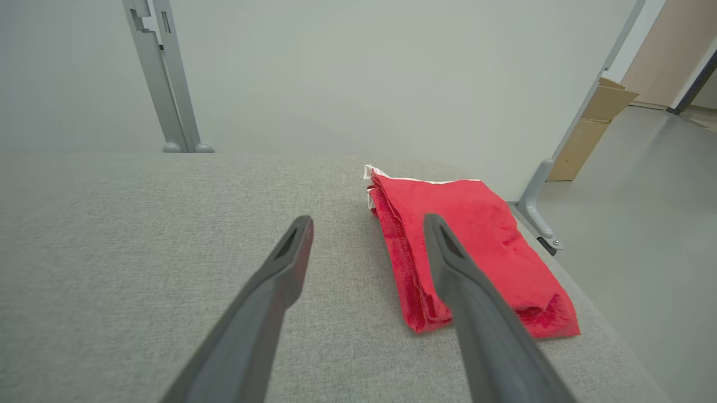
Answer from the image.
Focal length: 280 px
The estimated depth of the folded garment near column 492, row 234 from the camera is 25.8cm.
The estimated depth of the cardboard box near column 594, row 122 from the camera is 120.9cm.
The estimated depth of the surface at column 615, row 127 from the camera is 218.3cm.
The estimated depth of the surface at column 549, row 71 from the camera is 68.0cm.
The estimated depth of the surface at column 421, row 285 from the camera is 19.8cm.
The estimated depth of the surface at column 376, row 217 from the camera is 30.3cm.
